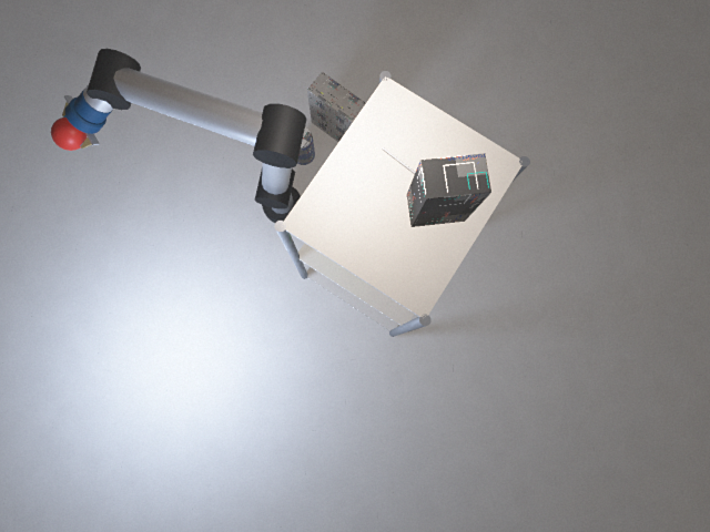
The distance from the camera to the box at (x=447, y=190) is 0.76m.
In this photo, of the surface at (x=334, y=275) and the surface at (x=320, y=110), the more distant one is the surface at (x=320, y=110).
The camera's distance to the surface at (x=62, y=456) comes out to 1.41m.
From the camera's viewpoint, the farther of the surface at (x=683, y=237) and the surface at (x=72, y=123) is the surface at (x=683, y=237).
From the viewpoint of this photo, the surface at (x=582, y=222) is 1.55m away.
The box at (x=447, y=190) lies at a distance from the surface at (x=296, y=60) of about 1.04m.
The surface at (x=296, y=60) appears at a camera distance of 1.61m.
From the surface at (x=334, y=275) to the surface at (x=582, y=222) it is 0.81m.
